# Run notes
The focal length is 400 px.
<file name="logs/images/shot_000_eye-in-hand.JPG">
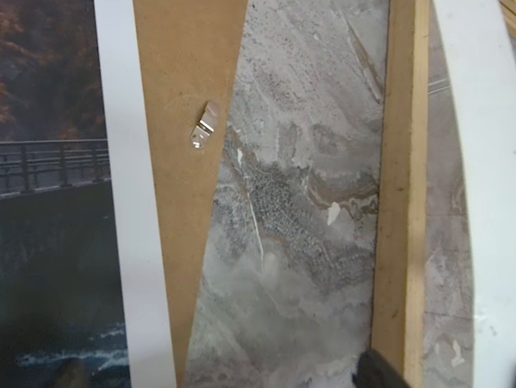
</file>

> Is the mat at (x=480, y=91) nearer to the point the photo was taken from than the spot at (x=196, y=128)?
yep
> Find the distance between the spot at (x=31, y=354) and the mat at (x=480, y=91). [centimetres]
17.0
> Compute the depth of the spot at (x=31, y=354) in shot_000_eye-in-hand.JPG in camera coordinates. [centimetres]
13.2
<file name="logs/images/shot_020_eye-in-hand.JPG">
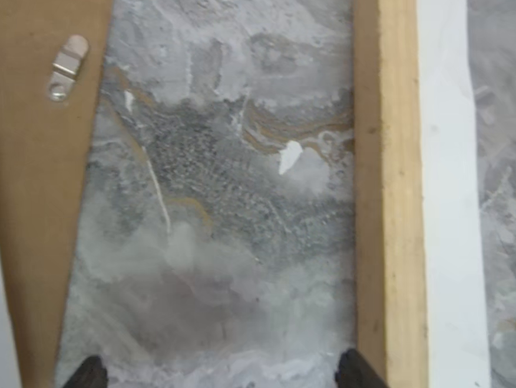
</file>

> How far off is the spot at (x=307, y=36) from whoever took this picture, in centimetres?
15.2
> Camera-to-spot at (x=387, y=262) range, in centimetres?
13.5
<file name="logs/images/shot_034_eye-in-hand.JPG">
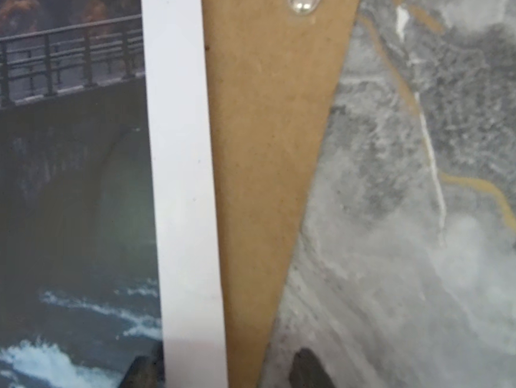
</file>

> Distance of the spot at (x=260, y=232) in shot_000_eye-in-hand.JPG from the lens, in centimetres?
19.1
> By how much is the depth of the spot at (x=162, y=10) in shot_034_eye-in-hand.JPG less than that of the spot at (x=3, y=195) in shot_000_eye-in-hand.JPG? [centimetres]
3.1
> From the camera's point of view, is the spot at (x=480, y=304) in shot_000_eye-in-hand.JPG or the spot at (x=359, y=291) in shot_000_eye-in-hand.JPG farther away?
spot at (x=359, y=291) in shot_000_eye-in-hand.JPG
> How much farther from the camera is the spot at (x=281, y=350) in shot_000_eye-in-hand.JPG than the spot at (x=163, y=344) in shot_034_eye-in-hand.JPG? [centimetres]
8.8
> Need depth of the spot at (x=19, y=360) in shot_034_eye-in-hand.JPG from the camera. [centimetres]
10.8
